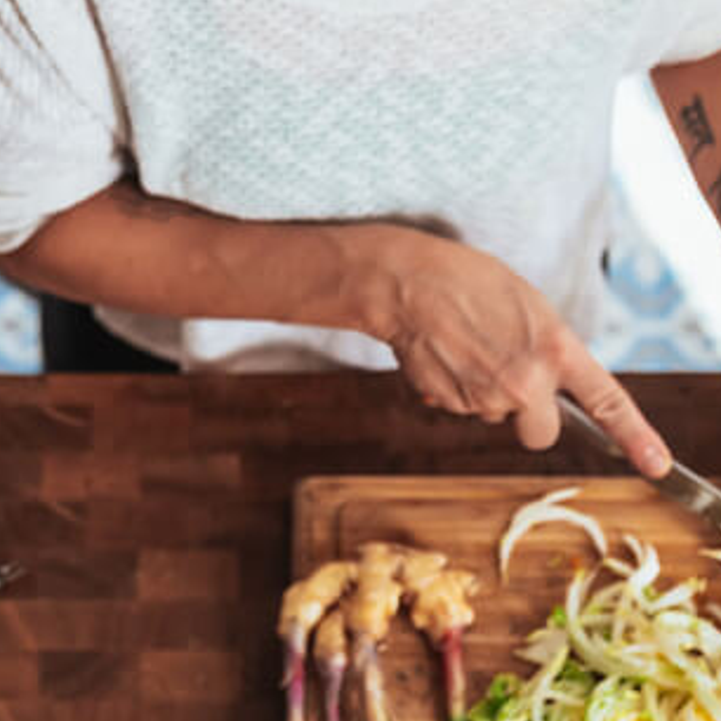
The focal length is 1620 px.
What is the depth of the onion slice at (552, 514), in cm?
106.5
